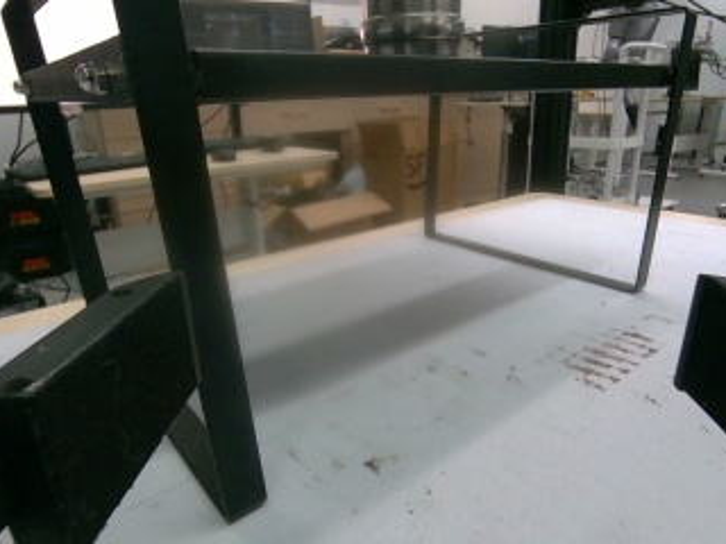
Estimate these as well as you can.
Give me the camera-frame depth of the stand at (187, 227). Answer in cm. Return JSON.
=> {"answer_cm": 13.5}
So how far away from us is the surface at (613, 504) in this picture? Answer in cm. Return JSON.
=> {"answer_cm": 16.6}
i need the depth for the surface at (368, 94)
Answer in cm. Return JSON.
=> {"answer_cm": 16.4}
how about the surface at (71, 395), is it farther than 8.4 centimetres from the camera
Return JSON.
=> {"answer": false}
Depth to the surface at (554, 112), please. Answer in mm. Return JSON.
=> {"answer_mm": 1259}
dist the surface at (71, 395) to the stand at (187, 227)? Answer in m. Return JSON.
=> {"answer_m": 0.082}
